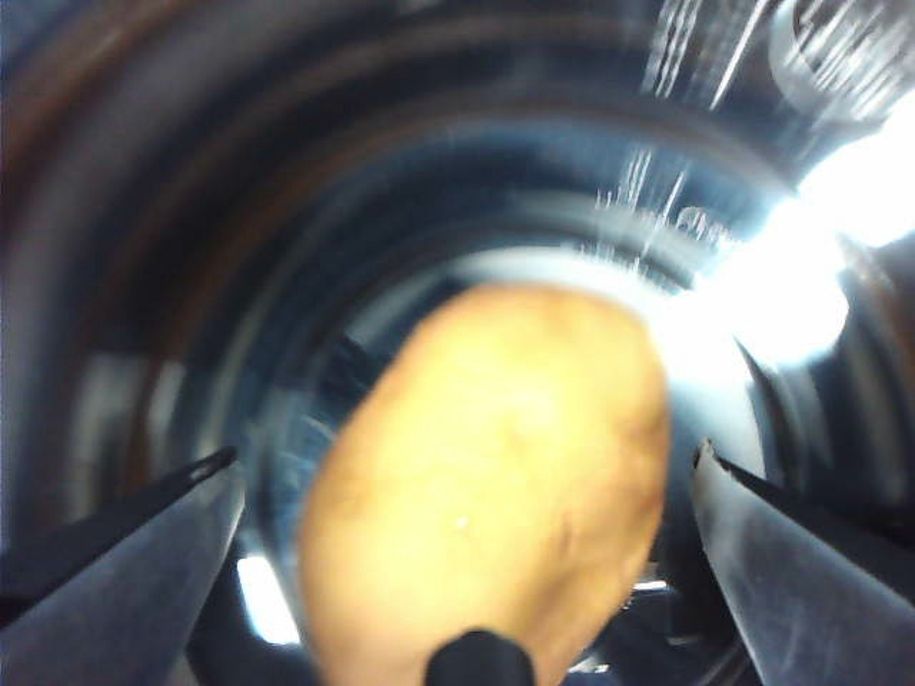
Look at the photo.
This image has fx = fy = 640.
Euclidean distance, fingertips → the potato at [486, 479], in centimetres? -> 3.8 centimetres.
